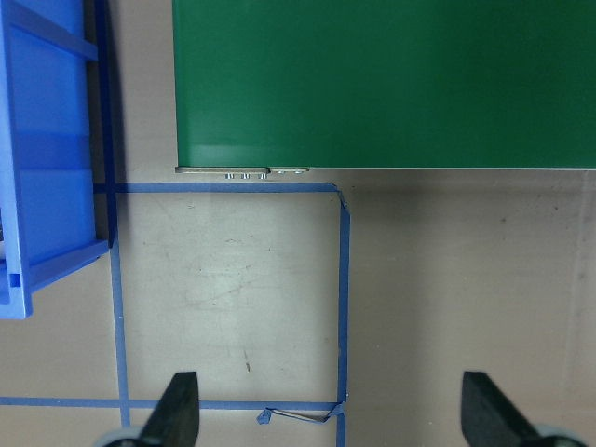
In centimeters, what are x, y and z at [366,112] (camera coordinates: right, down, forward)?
(5.3, -9.2, 35.7)

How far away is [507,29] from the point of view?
1.139ft

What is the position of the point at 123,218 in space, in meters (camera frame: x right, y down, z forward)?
(-0.184, -0.004, 0.444)

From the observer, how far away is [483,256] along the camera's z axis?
44.2 centimetres

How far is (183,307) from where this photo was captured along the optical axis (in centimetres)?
45.7

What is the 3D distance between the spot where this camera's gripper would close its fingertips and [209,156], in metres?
0.25

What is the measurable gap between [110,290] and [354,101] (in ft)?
1.04

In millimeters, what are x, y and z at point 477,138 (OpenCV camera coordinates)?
(145, -70, 358)

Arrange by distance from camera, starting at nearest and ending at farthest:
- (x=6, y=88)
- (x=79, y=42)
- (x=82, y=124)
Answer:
(x=6, y=88) < (x=79, y=42) < (x=82, y=124)

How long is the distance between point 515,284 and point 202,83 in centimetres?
36.4

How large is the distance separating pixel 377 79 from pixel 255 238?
196 mm

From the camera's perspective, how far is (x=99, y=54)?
421 mm

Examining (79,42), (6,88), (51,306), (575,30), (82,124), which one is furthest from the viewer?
(51,306)

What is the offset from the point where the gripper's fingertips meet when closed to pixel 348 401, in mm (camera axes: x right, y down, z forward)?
(39, 137, 309)

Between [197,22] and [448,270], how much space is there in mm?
331

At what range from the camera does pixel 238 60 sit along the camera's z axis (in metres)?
0.35

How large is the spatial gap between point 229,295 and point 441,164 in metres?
0.25

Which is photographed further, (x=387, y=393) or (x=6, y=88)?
(x=387, y=393)

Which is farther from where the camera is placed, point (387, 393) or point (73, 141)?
point (387, 393)

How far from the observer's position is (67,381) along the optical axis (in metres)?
0.47

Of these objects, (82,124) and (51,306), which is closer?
(82,124)

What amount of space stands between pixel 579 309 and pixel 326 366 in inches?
10.71

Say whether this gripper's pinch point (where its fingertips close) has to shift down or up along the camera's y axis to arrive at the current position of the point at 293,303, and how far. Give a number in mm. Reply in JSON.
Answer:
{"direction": "down", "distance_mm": 26}

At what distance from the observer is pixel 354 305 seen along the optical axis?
45.3 centimetres

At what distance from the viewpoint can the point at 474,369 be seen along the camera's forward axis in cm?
46.1

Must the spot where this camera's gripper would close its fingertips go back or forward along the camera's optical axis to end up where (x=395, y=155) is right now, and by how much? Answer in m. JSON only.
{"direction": "forward", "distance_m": 0.201}

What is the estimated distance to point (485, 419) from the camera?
126 millimetres
